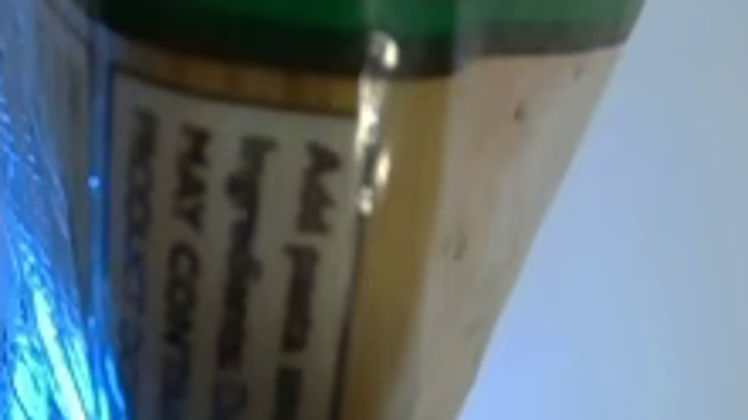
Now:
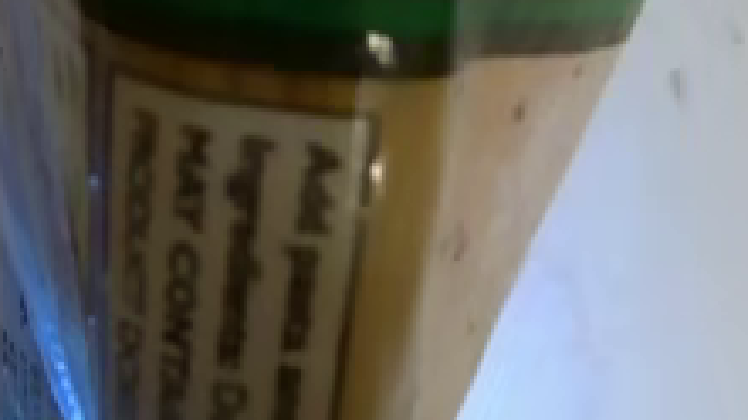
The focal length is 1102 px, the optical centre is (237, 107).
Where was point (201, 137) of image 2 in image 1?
moved
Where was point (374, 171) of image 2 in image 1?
moved
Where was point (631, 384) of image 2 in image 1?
hidden
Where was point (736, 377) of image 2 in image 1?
hidden
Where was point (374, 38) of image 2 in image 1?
moved
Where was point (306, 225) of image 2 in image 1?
moved
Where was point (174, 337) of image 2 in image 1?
on the gripper
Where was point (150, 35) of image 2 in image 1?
on the gripper
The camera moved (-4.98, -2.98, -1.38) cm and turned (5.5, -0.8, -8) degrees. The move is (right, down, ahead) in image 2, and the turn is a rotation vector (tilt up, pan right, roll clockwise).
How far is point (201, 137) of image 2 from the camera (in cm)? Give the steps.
Same point in image 1: it moved, so can't triangulate
Depth by eye ≈ 6.1 cm
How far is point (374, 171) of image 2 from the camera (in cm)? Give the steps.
Same point in image 1: it moved, so can't triangulate
Depth by eye ≈ 6.0 cm
